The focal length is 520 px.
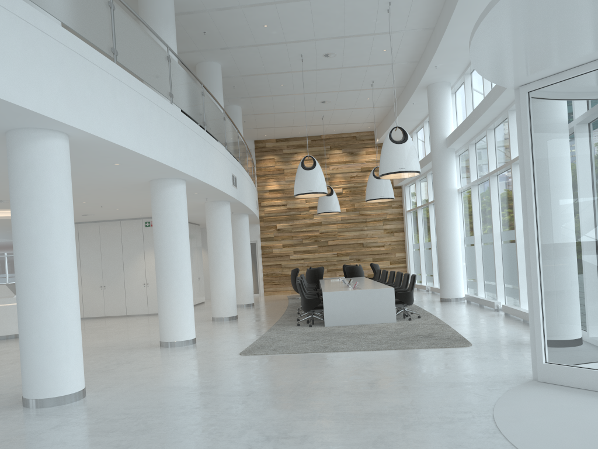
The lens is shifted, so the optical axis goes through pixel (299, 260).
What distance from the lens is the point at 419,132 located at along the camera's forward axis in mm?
19664

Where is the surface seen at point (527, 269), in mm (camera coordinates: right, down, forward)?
(2449, 94, 5562)

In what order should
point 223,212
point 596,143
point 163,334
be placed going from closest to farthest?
point 596,143 → point 163,334 → point 223,212

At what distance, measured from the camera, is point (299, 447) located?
158 inches

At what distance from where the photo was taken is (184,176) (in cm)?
947

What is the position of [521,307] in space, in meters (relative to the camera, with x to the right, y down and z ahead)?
(4.54, 0.95, 10.56)

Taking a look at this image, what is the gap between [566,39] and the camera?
4283 millimetres

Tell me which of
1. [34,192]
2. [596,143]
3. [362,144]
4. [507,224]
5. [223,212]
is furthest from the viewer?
[362,144]

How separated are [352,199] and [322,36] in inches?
404

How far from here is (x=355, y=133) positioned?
22.0 m

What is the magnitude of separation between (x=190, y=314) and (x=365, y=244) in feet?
43.9

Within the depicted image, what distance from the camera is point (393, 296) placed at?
35.5 feet

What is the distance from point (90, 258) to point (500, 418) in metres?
14.8

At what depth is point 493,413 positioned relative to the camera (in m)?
4.53

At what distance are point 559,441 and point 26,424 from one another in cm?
480

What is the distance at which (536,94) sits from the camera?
5351 mm

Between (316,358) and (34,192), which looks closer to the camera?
(34,192)

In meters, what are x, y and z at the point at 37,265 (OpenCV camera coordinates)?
(-2.89, 0.05, 5.73)

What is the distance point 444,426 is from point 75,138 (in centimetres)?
525

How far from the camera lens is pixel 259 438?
14.1 ft

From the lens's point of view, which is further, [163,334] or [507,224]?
[507,224]

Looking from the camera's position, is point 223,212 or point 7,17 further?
point 223,212

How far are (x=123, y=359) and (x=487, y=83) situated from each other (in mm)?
9977
